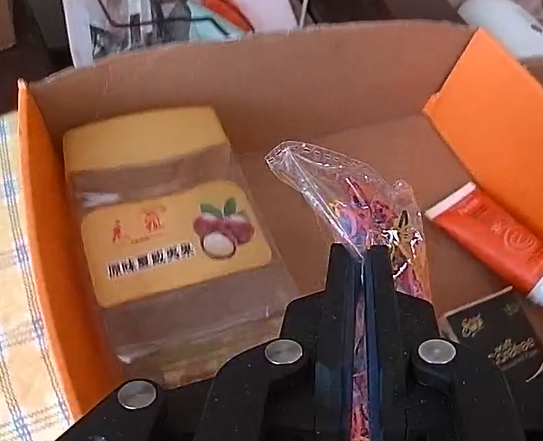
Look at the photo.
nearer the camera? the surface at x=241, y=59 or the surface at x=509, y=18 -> the surface at x=241, y=59
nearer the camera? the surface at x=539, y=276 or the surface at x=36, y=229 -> the surface at x=36, y=229
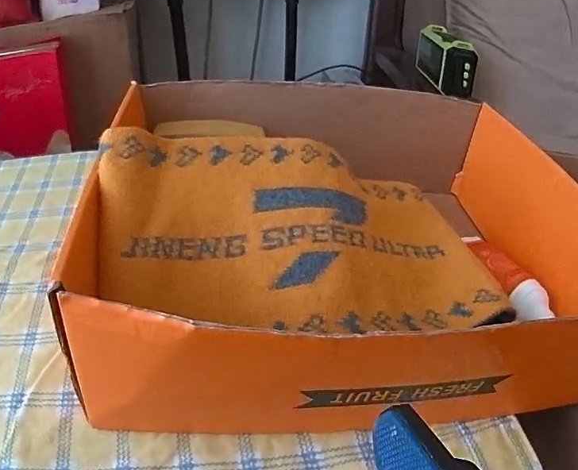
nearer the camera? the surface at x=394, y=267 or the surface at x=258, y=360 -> the surface at x=258, y=360
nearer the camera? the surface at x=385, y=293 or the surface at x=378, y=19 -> the surface at x=385, y=293
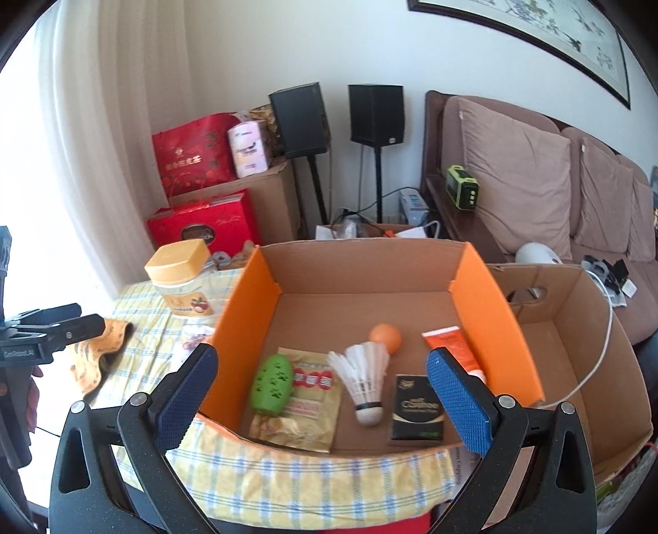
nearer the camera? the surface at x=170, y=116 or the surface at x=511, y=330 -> the surface at x=511, y=330
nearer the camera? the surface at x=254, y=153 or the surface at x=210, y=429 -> the surface at x=210, y=429
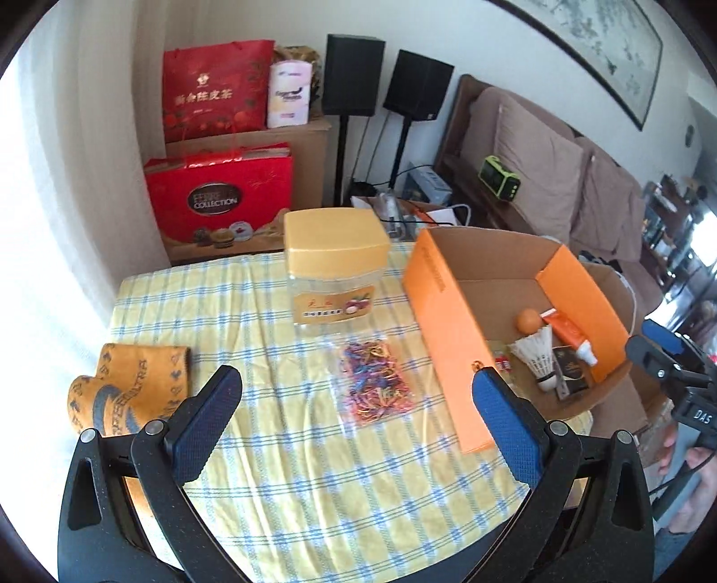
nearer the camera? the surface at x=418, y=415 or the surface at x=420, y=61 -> the surface at x=418, y=415
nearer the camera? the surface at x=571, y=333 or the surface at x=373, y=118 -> the surface at x=571, y=333
